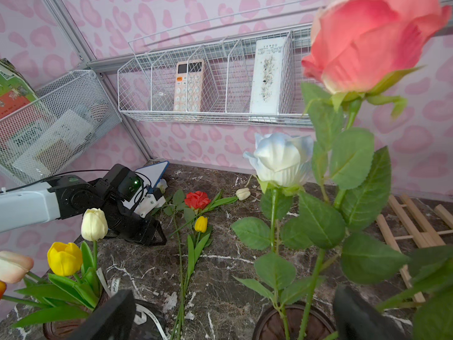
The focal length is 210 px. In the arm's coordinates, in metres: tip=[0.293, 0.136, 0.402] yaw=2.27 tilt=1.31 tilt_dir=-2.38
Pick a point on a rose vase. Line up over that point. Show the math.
Rose vase: at (265, 334)
Going straight down, the gripper lands: below the image
Offset right in the image ≈ -0.002 m
Offset up in the image ≈ 0.033 m
Image right, in the arm's axes = (cos(yaw), sin(yaw)) = (cos(2.27), sin(2.27)) = (-0.644, 0.765)
Image up, in the arm's axes = (-sin(yaw), cos(yaw)) = (-0.765, -0.644)
Move = offset right · image right + offset up · image up = -0.002 · (-0.644, 0.765) + 0.033 · (-0.765, -0.644) = (-0.024, -0.023) m
New position = tip + move = (0.293, 0.136) + (-0.024, -0.023) = (0.269, 0.113) m
Length of the move = √((-0.024)² + (-0.023)²) = 0.033 m
Already lined up (within 0.02 m)? 0.033 ≥ 0.02, so no
